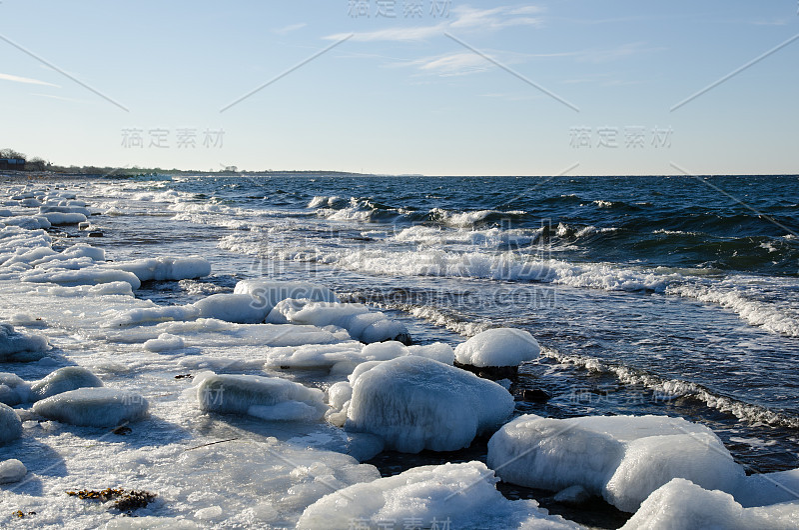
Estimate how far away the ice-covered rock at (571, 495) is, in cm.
332.4
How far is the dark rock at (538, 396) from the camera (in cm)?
496.1
